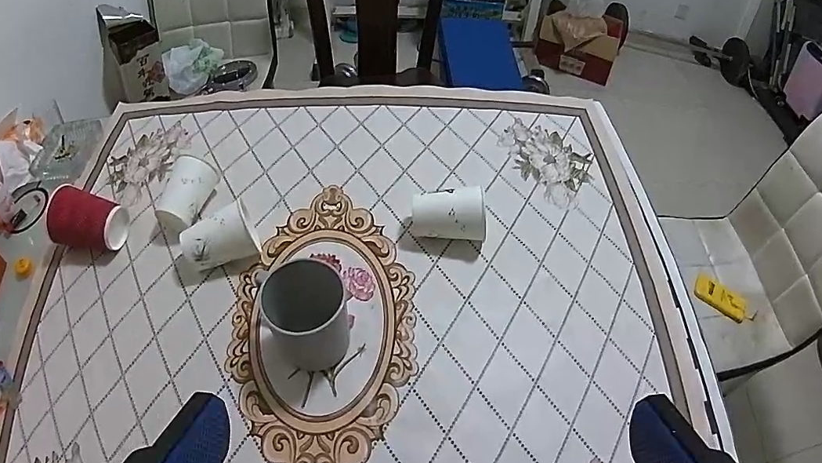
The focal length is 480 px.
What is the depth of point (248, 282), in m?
0.560
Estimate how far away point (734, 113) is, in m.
2.230
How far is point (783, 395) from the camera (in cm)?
125.9
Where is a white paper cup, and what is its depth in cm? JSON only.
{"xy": [447, 213], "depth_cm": 57.4}
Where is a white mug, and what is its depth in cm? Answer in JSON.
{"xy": [225, 238], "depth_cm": 53.0}
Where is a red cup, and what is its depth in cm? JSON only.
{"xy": [85, 220], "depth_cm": 52.0}
